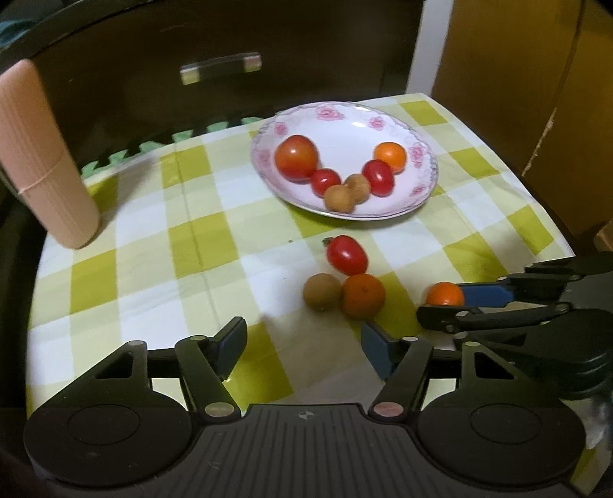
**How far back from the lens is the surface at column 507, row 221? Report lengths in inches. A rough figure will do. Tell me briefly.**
The surface at column 507, row 221 sits about 10 inches away.

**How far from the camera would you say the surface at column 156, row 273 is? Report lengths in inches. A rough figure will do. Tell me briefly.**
The depth is 9 inches.

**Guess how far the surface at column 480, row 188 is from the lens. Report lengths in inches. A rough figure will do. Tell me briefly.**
The camera is 11 inches from the surface at column 480, row 188.

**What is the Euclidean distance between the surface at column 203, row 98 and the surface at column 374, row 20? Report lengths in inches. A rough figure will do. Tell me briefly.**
Roughly 10 inches.

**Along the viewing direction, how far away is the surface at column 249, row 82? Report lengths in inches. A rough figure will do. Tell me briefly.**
12 inches from the camera.

